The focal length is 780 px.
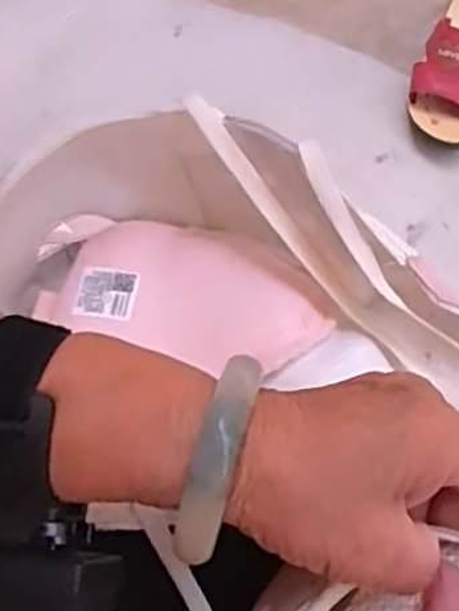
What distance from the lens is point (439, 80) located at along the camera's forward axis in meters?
0.81

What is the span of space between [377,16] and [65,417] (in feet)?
2.60

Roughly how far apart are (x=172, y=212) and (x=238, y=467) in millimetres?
168

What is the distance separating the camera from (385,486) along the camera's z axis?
24.5 cm

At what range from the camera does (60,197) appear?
1.147 ft

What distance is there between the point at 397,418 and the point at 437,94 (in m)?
0.65

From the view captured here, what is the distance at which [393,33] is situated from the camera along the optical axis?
2.915ft

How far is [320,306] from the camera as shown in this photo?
1.128ft

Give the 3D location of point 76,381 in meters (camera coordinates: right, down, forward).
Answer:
(-0.045, 0.022, 0.245)

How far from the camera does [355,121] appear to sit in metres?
0.87

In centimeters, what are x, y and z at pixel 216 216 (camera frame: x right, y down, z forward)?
(-0.5, -4.3, 37.4)

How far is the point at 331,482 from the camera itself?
24.1 cm

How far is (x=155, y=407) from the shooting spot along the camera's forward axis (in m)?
0.25

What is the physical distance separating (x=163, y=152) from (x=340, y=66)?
2.004 ft

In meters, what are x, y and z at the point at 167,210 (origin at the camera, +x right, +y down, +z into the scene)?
(-0.028, -0.045, 0.375)

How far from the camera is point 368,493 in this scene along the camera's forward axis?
0.799ft
